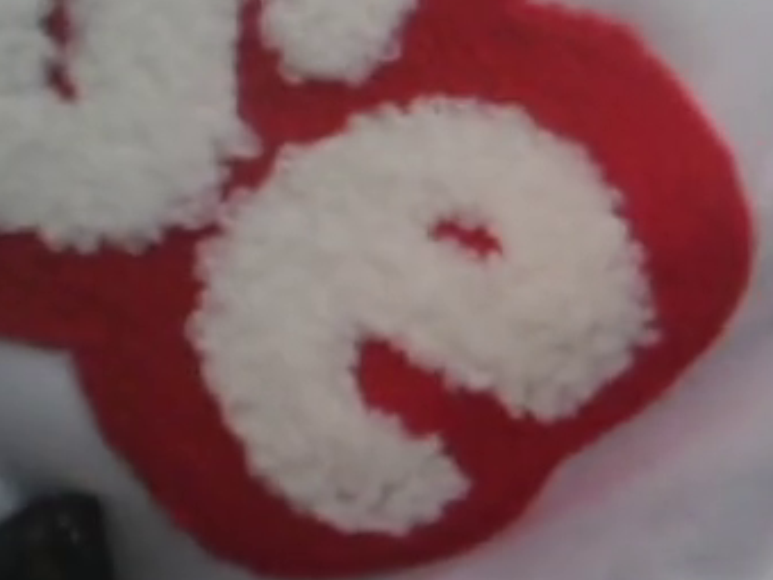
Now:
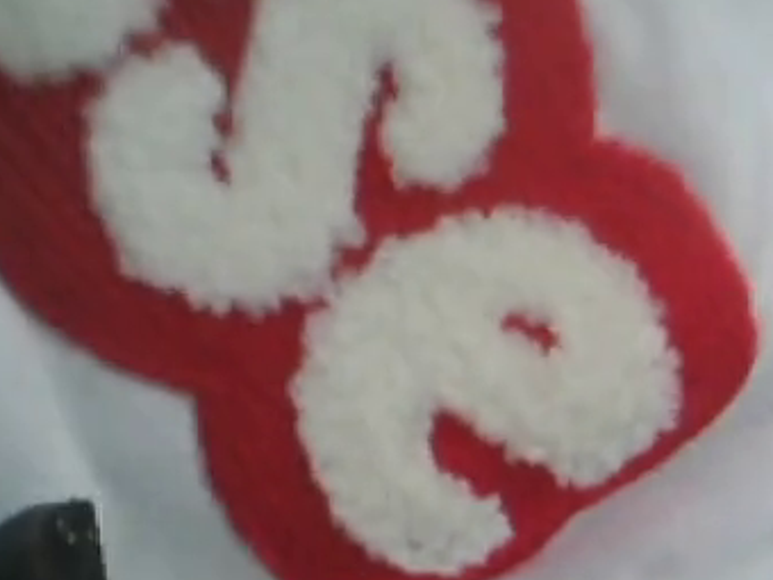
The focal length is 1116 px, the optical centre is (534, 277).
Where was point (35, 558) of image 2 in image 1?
on the gripper
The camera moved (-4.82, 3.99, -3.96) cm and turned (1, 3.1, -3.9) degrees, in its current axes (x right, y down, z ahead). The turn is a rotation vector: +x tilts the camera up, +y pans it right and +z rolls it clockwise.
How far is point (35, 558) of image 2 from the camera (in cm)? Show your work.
Same point in image 1: it moves with the camera, so can't triangulate
Depth ≈ 10.4 cm
